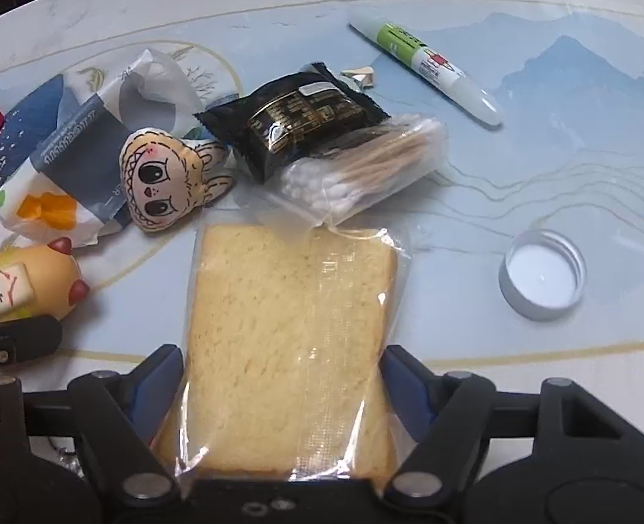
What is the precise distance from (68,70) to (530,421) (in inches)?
16.41

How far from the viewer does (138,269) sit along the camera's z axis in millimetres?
219

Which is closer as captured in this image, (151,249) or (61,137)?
(61,137)

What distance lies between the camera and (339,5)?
1.065 ft

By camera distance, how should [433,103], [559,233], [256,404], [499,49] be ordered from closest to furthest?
[256,404] < [559,233] < [433,103] < [499,49]

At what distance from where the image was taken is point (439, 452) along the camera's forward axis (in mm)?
67

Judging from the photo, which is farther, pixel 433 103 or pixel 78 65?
pixel 78 65

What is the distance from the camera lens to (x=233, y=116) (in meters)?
0.20

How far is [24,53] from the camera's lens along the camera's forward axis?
0.38 meters

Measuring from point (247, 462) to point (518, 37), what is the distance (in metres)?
0.32

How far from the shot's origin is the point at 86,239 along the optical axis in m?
0.21

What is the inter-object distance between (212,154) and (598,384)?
8.14 inches

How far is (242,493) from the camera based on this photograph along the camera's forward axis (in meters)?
0.06

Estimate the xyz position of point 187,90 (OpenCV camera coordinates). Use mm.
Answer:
(-67, -87, 214)

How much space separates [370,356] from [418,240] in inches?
3.30

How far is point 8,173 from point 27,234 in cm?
12.9

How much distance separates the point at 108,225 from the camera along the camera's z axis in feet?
0.72

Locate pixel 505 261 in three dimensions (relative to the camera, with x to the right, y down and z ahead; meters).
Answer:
(0.080, 0.000, 0.189)

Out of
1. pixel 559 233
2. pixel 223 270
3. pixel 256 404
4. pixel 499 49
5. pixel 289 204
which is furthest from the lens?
pixel 499 49

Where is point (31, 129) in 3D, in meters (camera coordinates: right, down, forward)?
(-0.226, -0.103, 0.297)

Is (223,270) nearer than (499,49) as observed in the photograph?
Yes

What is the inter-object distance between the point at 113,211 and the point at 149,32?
218 mm

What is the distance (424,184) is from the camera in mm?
226
